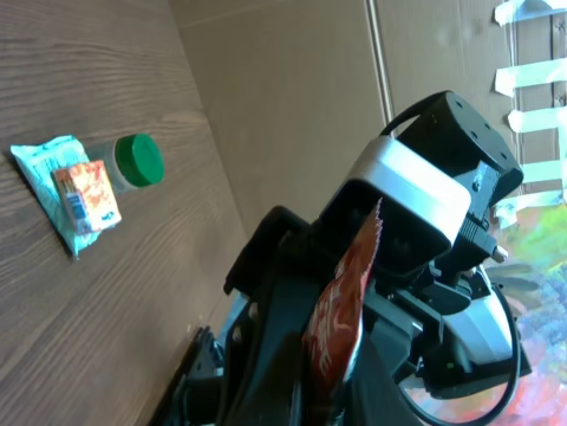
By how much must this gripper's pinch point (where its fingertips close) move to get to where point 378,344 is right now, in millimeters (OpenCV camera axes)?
(31, 20, 59)

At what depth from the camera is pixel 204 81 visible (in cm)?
93.9

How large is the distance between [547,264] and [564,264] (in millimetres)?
47

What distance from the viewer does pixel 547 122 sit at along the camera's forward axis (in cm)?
88.6

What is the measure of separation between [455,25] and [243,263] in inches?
34.64

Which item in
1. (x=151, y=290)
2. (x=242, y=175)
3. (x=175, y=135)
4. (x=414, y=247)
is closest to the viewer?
(x=414, y=247)

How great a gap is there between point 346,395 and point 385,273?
106mm

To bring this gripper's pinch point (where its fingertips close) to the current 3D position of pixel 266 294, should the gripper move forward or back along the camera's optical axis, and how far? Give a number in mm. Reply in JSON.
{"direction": "forward", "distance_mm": 62}

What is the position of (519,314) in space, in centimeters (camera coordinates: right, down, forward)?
(69.8, 30.0, 107.1)

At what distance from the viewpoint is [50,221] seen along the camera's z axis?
1.446 feet

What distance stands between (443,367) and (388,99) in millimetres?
661

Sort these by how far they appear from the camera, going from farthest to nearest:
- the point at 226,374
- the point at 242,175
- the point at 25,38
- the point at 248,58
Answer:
1. the point at 242,175
2. the point at 248,58
3. the point at 25,38
4. the point at 226,374

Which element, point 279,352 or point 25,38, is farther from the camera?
point 25,38

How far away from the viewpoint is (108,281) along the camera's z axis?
506 mm

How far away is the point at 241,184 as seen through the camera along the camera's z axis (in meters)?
1.012

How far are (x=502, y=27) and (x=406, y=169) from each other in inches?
36.69

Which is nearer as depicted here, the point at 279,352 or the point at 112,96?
the point at 279,352

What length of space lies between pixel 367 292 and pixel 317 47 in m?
0.829

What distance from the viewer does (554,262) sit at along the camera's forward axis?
100.5cm

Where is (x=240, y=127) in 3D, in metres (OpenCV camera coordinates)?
(-0.104, -0.212, 0.964)

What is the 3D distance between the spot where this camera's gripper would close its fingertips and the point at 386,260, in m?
0.072

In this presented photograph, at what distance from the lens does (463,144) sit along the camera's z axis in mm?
190

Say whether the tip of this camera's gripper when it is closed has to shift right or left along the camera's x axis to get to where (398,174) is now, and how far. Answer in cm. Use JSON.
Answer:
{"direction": "right", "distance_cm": 3.1}

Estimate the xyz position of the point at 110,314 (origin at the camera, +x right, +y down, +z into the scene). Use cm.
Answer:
(-21.3, 12.5, 49.5)

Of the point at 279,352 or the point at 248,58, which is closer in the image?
the point at 279,352

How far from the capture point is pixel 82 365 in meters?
0.437

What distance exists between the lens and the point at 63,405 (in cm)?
40.3
